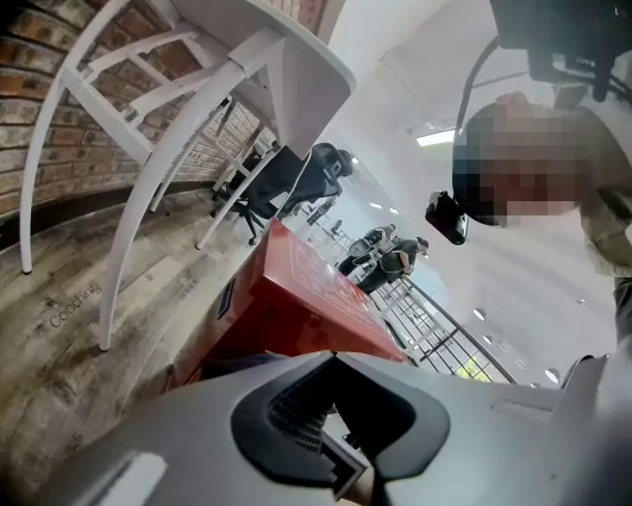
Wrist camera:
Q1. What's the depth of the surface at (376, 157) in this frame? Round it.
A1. ~151in

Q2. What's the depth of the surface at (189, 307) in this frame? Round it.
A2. ~25in

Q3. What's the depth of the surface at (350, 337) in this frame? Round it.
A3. ~9in

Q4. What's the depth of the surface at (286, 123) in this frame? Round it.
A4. ~19in

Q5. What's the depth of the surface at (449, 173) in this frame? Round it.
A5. ~131in

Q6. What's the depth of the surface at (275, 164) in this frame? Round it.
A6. ~49in

